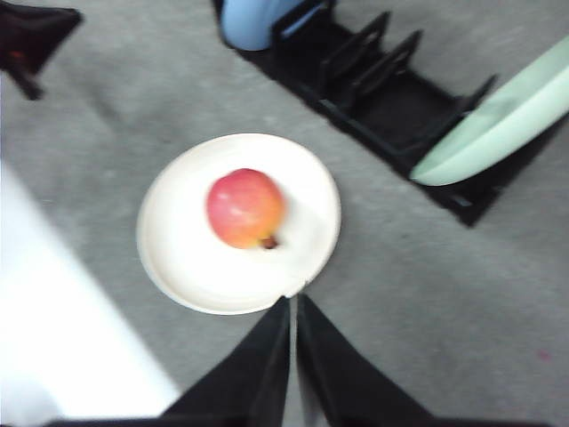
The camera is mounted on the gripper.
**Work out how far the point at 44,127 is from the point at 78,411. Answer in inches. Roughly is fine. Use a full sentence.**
The vector from the point at 44,127 to the point at 78,411 has a length of 13 inches.

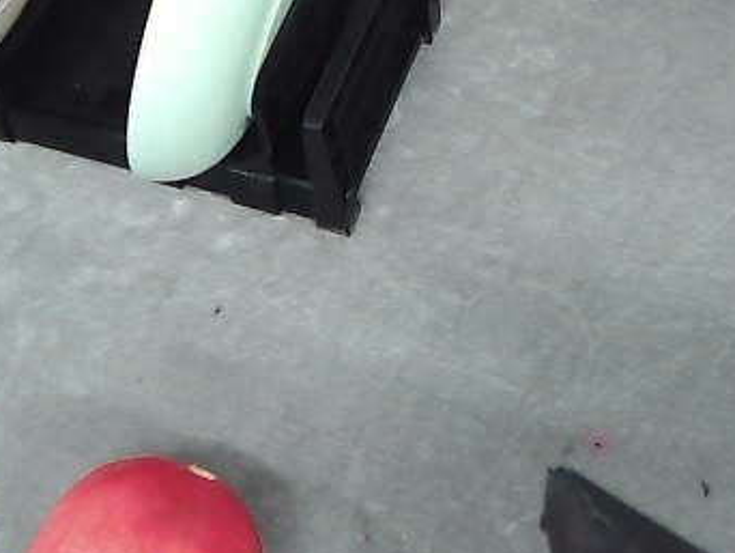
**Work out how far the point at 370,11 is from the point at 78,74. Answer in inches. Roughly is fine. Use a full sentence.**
The vector from the point at 370,11 to the point at 78,74 has a length of 7 inches.

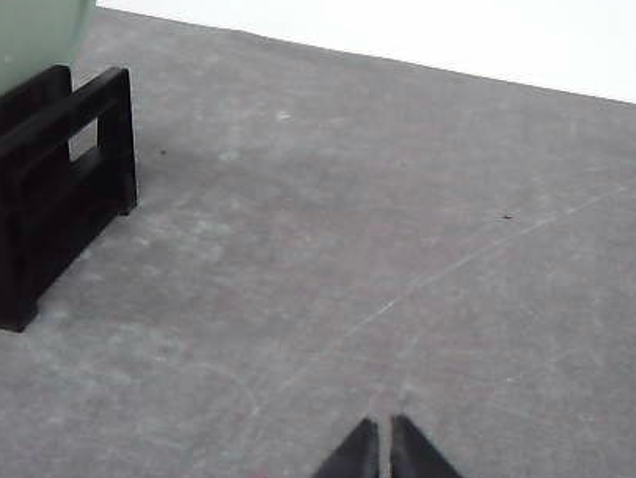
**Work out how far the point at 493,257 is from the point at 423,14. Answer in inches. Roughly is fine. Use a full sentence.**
The vector from the point at 493,257 to the point at 423,14 has a length of 14 inches.

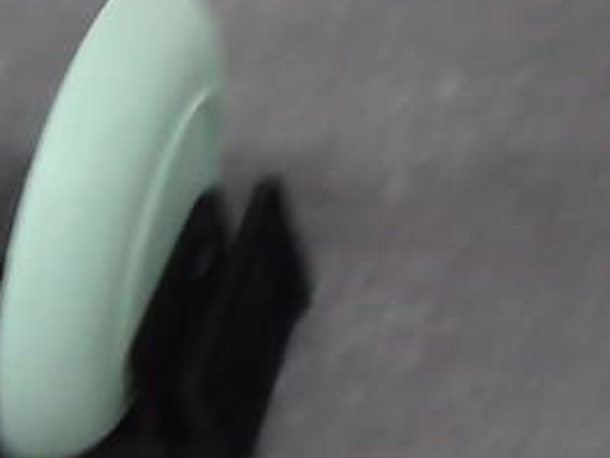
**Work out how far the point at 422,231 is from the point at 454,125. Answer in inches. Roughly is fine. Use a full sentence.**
The vector from the point at 422,231 to the point at 454,125 has a length of 3 inches.

